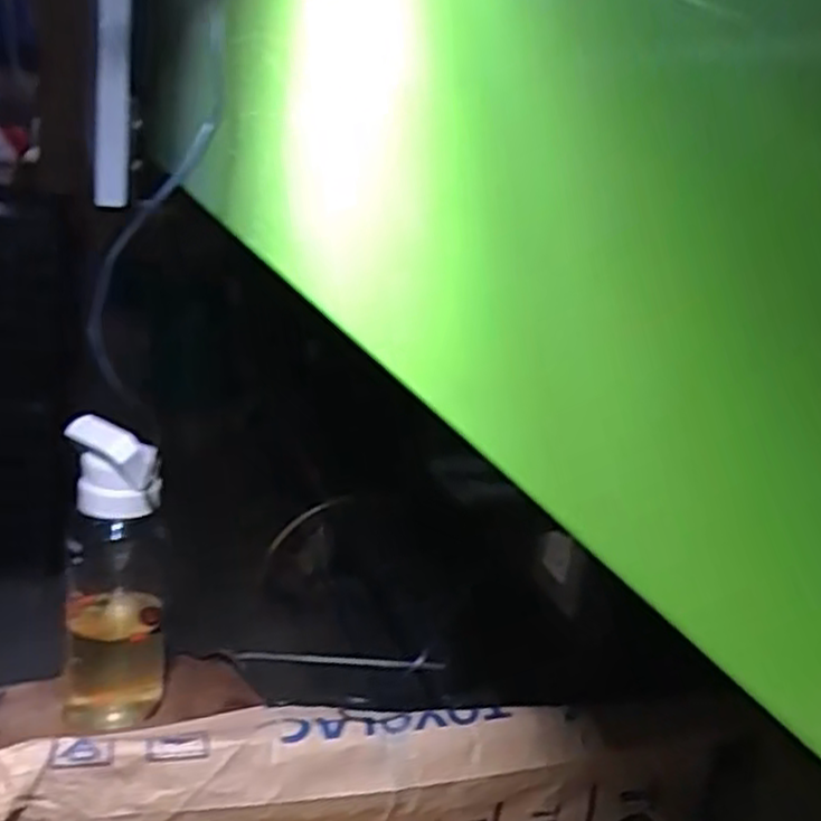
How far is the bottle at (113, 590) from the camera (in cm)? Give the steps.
Edges: (113, 423), (111, 730)
Actual size ~ 28.3 cm
Size in the image = sqrt((113 - 111)**2 + (730 - 423)**2) = 307 px
Focal length ~ 840 px
Depth = focal length * actual size / size in the image = 840 * 28.3 / 307 = 77.4 cm
